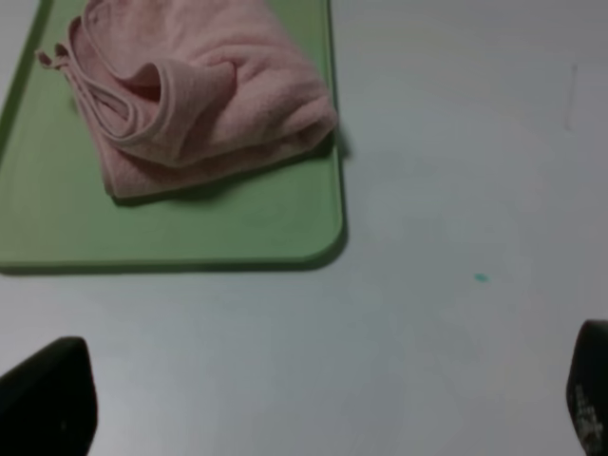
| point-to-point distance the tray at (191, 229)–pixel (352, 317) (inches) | 5.4 |
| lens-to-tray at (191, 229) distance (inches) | 16.9 |
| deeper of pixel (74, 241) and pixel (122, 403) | pixel (74, 241) |
